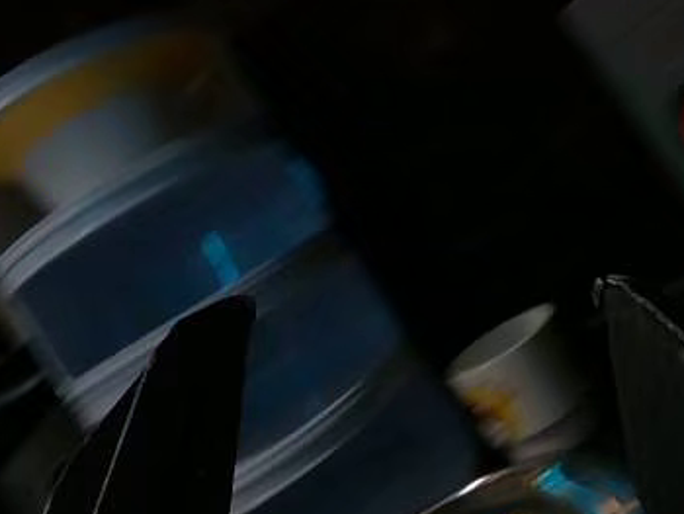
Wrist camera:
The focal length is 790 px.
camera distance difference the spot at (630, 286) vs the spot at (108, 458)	26mm
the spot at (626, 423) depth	102mm
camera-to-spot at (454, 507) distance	382mm
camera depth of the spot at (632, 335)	100mm
